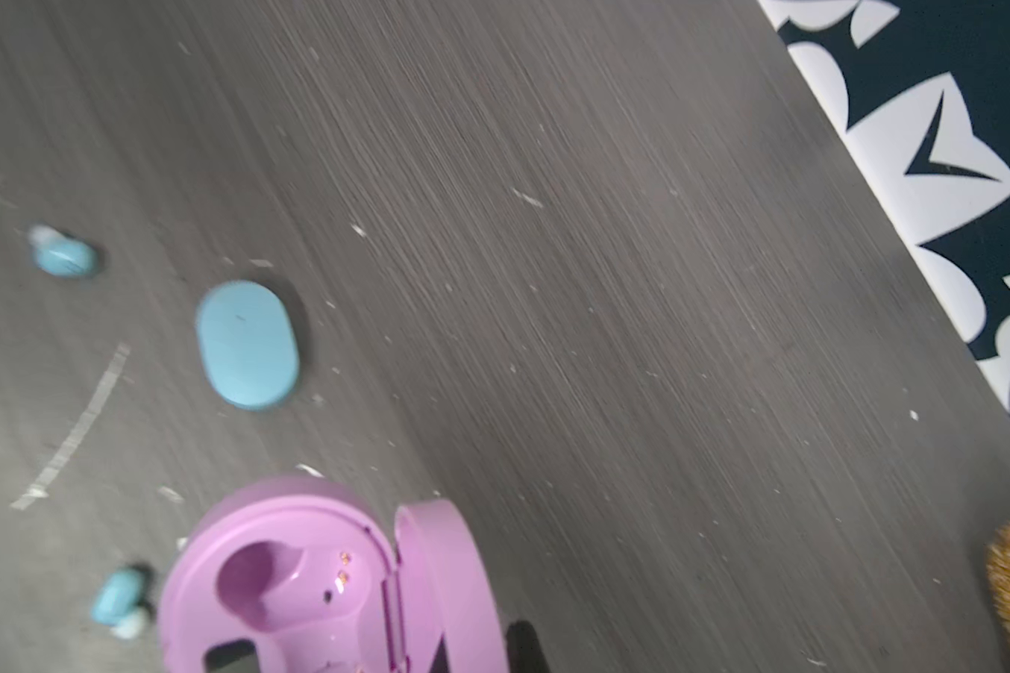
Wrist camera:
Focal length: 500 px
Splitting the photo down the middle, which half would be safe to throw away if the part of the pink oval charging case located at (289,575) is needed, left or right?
right
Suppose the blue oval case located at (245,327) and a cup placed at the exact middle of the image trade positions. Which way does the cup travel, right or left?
left
